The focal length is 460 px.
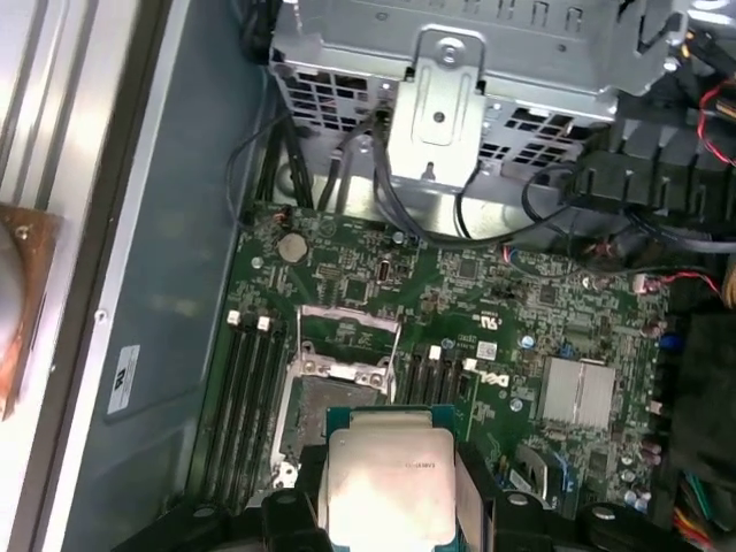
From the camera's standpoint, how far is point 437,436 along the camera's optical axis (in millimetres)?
155

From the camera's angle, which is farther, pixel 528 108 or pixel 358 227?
pixel 358 227

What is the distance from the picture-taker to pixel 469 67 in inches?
9.70

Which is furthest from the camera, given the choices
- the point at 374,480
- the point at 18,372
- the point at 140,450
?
the point at 18,372

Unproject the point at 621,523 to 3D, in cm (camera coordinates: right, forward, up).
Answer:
(5.7, 10.0, -5.4)

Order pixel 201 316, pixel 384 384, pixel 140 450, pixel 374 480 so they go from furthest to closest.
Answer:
pixel 384 384
pixel 201 316
pixel 140 450
pixel 374 480

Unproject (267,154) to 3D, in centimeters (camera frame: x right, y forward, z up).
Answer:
(-7.4, 34.2, 9.5)

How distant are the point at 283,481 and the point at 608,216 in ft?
0.93

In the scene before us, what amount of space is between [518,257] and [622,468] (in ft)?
0.53

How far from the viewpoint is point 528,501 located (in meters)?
0.11

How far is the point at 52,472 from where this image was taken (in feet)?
0.54

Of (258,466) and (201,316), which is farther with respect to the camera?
(258,466)

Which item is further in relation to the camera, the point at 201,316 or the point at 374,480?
the point at 201,316

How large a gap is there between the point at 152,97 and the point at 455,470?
17.6 centimetres

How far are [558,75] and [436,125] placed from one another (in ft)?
0.24

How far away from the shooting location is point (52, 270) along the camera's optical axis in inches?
13.48

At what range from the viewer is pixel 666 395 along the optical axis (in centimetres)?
30.3

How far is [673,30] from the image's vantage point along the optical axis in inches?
7.26

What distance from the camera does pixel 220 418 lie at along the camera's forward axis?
12.19 inches

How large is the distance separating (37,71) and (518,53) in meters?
0.36

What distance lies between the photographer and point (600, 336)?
1.031 ft

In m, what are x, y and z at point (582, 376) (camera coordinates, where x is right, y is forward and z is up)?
(0.145, 0.303, -0.064)

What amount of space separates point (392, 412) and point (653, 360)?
9.52 inches
